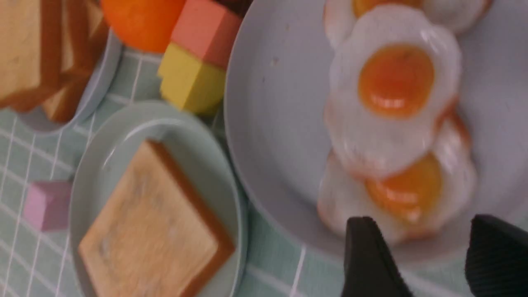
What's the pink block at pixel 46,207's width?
4.0 cm.
